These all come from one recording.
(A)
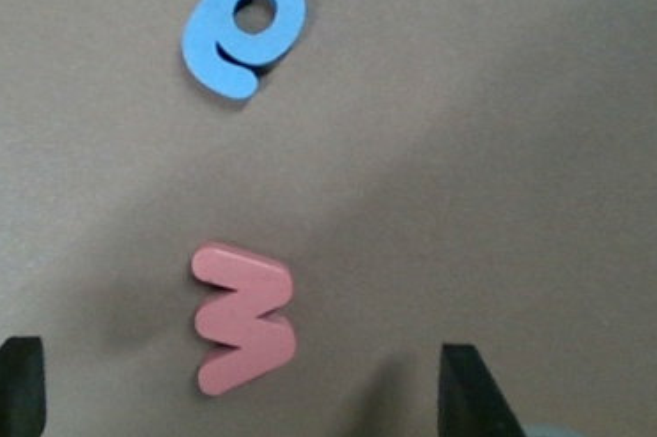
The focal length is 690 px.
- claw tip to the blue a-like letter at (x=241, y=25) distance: 8.6 centimeters
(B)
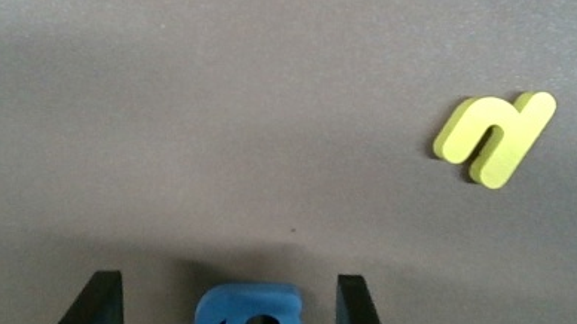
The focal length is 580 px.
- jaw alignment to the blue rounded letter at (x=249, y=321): Right 0.5 centimeters; down 1.0 centimeters
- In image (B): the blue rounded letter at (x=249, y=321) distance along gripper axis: 1.7 centimeters
